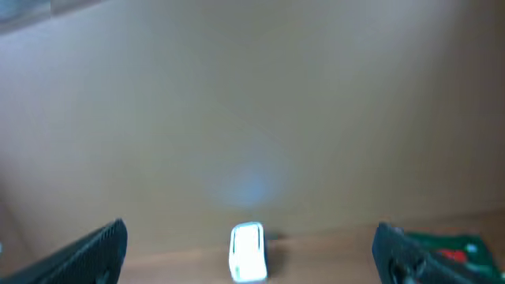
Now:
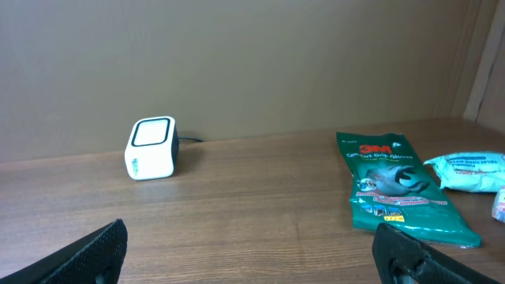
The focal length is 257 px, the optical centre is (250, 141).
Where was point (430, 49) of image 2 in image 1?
[491, 147]
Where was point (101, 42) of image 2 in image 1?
[205, 171]
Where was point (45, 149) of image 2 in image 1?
[164, 247]
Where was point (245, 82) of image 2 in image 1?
[316, 189]
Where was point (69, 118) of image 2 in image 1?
[181, 224]
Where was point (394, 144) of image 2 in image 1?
[468, 248]
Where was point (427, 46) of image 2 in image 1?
[487, 145]
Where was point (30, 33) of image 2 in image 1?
[159, 170]
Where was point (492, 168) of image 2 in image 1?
out of view
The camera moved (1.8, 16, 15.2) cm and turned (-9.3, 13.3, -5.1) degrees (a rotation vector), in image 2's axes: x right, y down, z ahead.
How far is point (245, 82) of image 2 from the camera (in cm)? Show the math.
Match in image 1: (316, 189)
Lens distortion: small
With the camera's turn undone = (316, 189) rotated by (9.3, -13.3, 5.1) degrees = (252, 149)
Shift in y = 149 − 82 = 67 px
Pixels from centre = 149 − 141 = 8 px
Depth = (focal length × move down − pixels from centre × move ahead) ÷ shift = (257 × 16 − 8 × 15.2) ÷ 67 = (4112 − 121.6) ÷ 67 = 3990.4 ÷ 67 = 59.6 cm
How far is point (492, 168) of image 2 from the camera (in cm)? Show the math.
Match in image 1: out of view, so can't triangulate
Depth ≈ 38.0 cm
